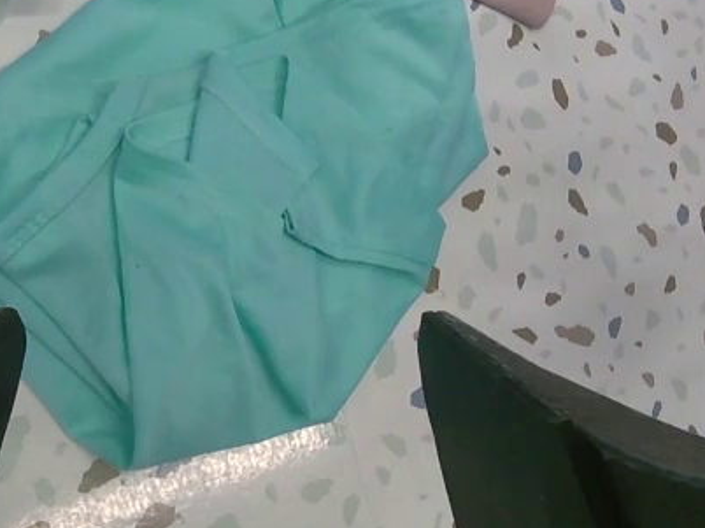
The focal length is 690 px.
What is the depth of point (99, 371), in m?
0.276
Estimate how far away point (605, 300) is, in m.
0.417
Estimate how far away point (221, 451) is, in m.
0.304
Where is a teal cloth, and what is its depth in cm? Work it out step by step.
Location: (200, 185)
Opposite edges: (91, 1), (385, 341)
Apparent size = sqrt((385 - 91)^2 + (341 - 1)^2) = 449 px
Physical size: about 21.4 cm
Depth = focal length * physical size / apparent size = 690 * 21.4 / 449 = 32.9 cm
